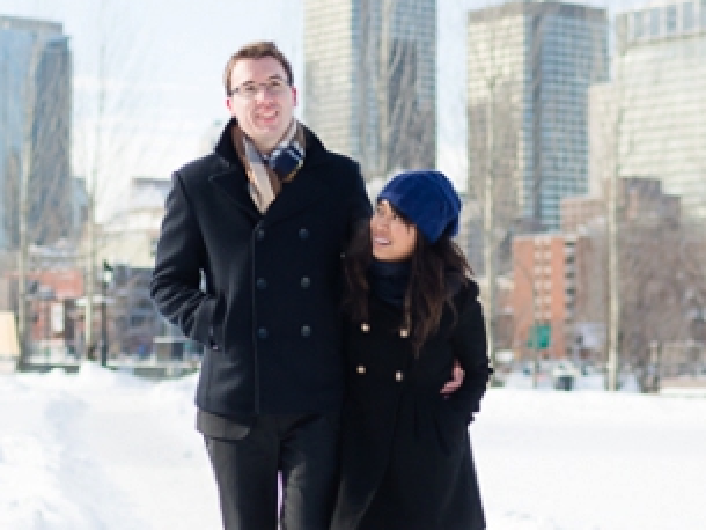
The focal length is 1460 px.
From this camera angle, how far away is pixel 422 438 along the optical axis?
14.4 feet

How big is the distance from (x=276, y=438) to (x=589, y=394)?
22933 millimetres

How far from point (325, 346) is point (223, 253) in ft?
1.41

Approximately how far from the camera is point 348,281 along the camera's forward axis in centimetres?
442

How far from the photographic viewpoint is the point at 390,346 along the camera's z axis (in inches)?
173

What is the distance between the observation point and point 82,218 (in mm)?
45529

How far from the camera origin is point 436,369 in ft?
14.4

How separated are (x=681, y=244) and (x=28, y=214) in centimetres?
4269

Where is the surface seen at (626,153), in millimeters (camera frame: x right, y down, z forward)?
(5948, -2422, 31604)

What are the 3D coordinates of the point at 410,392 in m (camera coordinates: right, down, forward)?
(0.18, 0.38, 4.40)

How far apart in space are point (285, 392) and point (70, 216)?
41.3 metres

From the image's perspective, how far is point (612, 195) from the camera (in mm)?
32564

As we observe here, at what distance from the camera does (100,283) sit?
1765 inches

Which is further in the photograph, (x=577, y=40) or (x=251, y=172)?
(x=577, y=40)

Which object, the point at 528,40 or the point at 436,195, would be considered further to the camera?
the point at 528,40

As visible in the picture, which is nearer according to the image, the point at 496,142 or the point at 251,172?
the point at 251,172

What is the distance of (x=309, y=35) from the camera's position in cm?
3972

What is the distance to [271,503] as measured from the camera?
14.8 feet

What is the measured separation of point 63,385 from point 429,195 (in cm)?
3032

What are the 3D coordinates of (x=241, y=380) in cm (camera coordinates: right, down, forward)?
(-33, 34, 436)

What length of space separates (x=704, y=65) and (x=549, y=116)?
10885 millimetres
